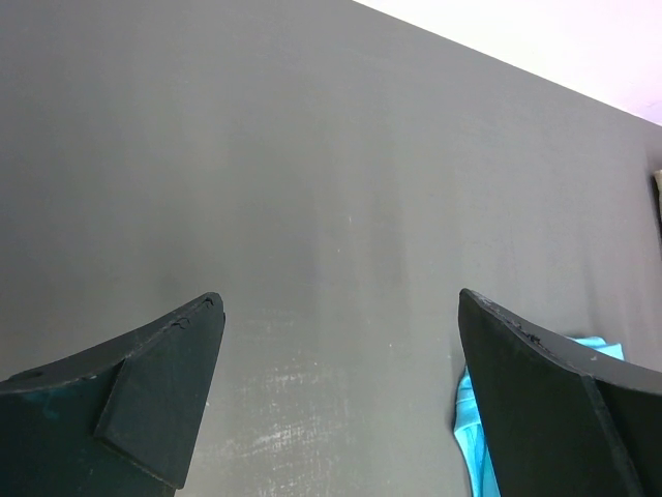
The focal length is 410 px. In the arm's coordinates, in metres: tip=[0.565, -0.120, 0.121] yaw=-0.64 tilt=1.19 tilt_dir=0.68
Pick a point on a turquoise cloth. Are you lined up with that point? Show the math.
Turquoise cloth: at (470, 435)
Going straight down, the gripper lands at: (252, 319)
Gap right in the picture ≈ 0.172 m
Gap up in the picture ≈ -0.077 m
Picture right, in the arm's axes = (cos(yaw), sin(yaw)) = (cos(-0.64), sin(-0.64)) = (0.802, -0.597)
Picture up, in the arm's axes = (-sin(yaw), cos(yaw)) = (0.597, 0.802)
Move = gap right × picture right + gap up × picture up = 0.172 × (0.802, -0.597) + (-0.077) × (0.597, 0.802) = (0.092, -0.164) m
New position = tip + move = (0.565, -0.120) + (0.092, -0.164) = (0.657, -0.284) m
Length of the move = √(0.092² + (-0.164)²) = 0.188 m
Lined up (within 0.02 m)? 0.188 ≥ 0.02, so no
